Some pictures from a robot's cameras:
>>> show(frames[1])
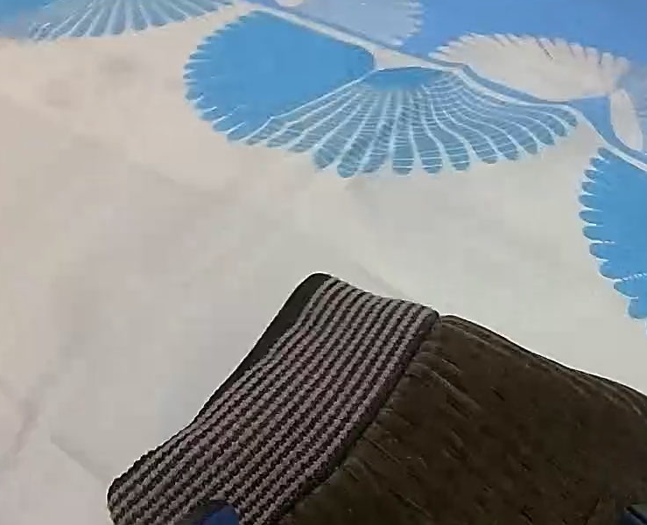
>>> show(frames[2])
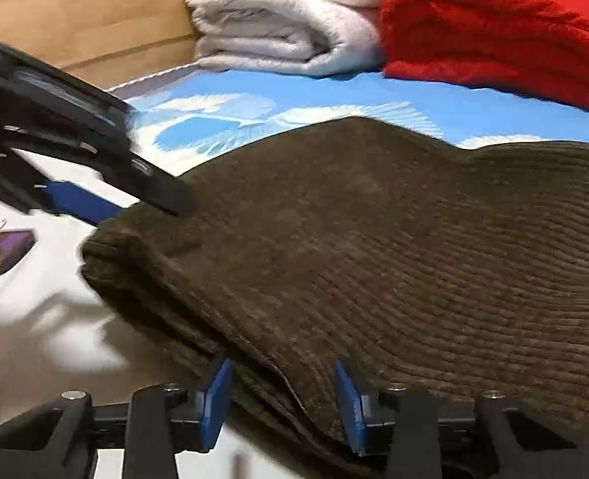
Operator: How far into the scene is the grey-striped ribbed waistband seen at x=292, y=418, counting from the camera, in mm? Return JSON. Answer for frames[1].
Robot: {"estimate_mm": 169}
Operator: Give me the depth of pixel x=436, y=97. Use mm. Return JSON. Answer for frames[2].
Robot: {"estimate_mm": 748}
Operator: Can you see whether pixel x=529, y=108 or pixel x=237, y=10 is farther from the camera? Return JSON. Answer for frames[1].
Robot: {"estimate": "pixel x=237, y=10"}
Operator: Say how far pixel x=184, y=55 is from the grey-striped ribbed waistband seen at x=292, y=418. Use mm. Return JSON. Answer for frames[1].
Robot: {"estimate_mm": 344}
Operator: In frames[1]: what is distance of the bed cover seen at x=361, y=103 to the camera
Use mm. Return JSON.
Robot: {"estimate_mm": 402}
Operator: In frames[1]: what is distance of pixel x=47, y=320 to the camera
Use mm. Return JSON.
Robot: {"estimate_mm": 275}
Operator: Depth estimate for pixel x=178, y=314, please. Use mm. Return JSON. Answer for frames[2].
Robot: {"estimate_mm": 181}
